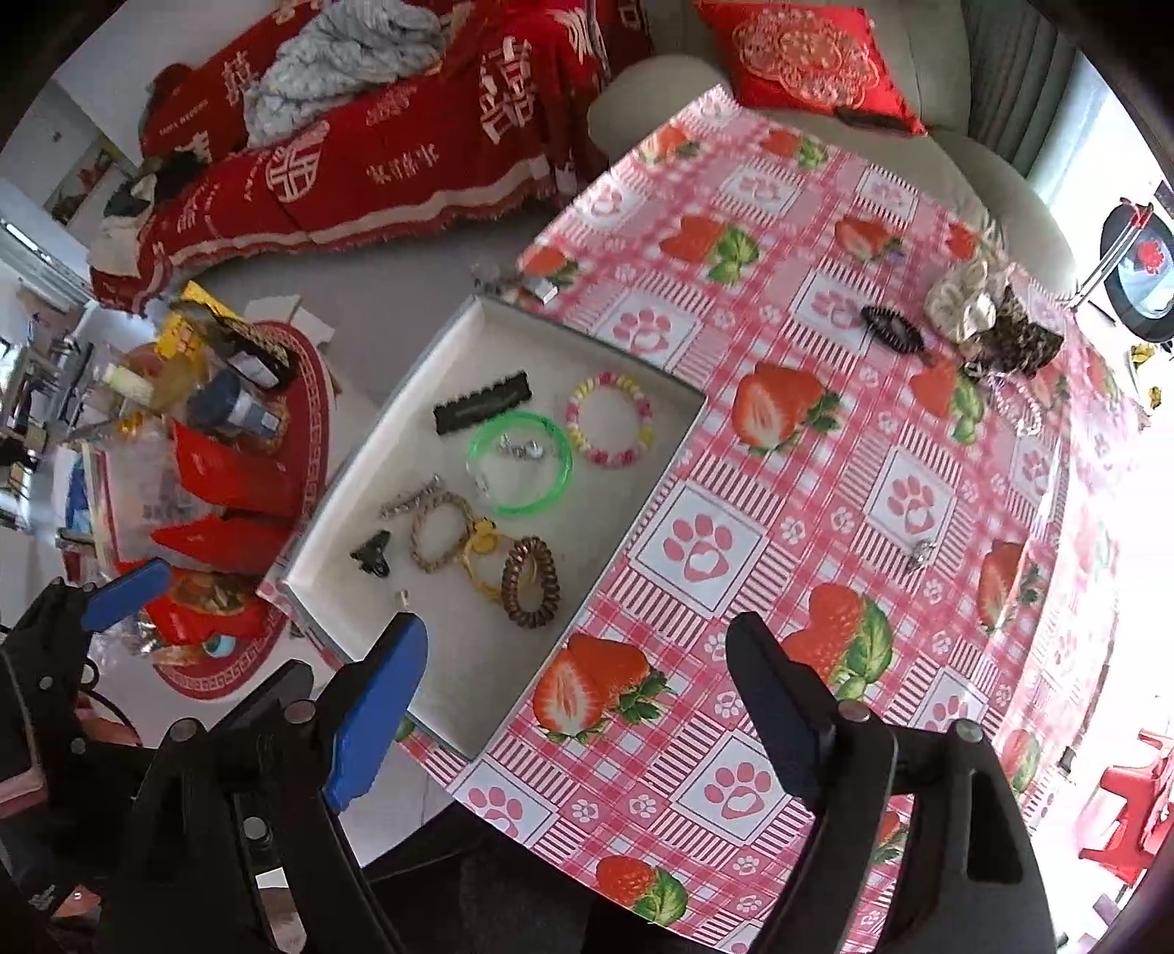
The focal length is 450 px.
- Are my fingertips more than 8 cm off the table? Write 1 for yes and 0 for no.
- 1
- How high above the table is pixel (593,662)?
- about 0.0 cm
